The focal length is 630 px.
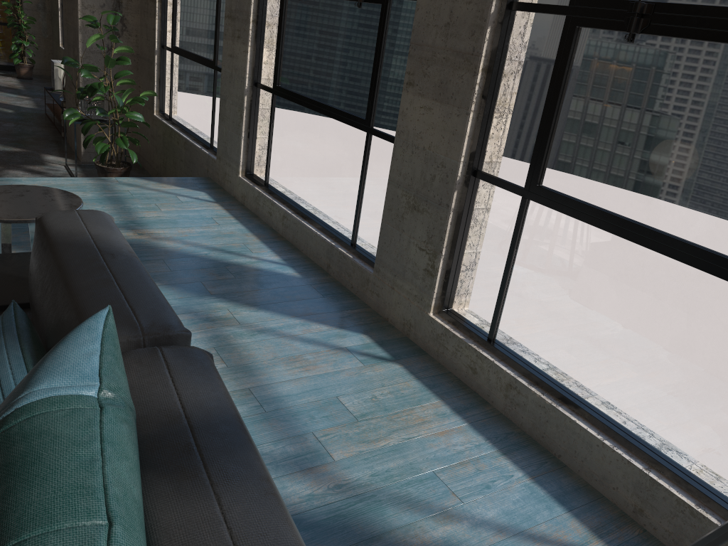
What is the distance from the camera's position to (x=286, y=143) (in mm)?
3944

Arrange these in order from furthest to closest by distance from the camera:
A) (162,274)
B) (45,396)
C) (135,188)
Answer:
(135,188)
(162,274)
(45,396)

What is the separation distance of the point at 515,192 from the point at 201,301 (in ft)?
4.95

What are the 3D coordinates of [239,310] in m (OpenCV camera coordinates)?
(-0.57, 0.17, 2.90)

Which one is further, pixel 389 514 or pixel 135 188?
pixel 135 188

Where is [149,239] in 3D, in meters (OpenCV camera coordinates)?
(-1.21, -0.19, 3.55)

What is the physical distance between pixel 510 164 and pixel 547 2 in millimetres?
565

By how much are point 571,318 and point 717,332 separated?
504 mm

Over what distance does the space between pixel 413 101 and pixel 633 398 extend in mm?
1488

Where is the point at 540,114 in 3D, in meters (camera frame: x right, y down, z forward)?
(0.62, -0.56, 2.23)

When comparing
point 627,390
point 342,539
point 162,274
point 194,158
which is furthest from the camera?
point 194,158

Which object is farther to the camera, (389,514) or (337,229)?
(337,229)

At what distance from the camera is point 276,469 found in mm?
1941

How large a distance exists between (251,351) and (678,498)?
5.24 feet

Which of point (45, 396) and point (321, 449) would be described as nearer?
point (45, 396)

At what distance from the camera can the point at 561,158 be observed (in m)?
2.17

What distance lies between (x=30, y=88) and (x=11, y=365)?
1047 cm

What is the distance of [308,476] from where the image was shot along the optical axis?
1.93 meters

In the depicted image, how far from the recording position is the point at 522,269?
236 centimetres

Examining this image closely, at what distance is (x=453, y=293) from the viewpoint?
271cm

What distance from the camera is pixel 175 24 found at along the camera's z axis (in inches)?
220

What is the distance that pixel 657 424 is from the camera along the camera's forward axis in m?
1.95

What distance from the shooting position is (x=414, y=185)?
9.06ft
